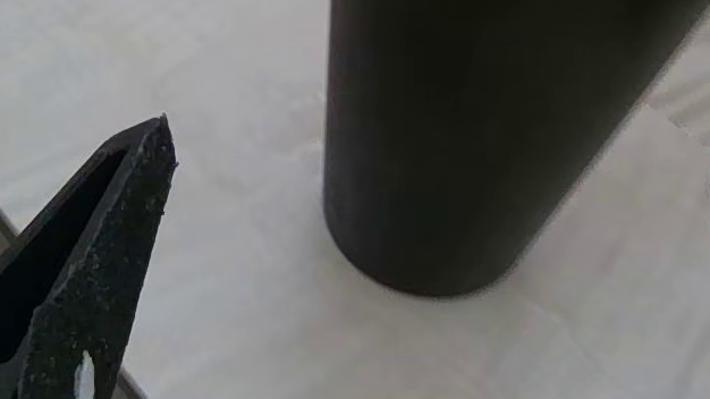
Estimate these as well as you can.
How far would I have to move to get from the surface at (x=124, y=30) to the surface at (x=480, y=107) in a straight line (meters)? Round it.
0.18 m
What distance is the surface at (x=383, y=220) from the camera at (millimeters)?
191 mm
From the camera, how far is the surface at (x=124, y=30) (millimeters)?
275 mm
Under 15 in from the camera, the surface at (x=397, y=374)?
yes
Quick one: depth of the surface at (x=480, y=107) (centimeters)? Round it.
14 cm
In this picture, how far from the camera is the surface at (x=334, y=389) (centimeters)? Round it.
20 cm
